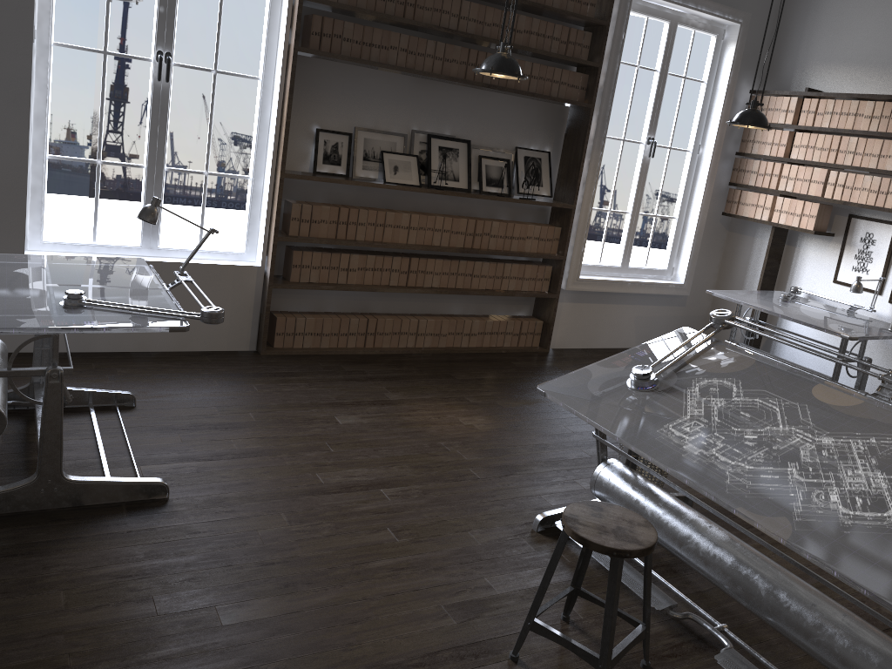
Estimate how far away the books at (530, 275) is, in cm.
642.1
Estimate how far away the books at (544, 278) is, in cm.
648.8
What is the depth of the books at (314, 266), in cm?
548.2
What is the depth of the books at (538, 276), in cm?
645.6
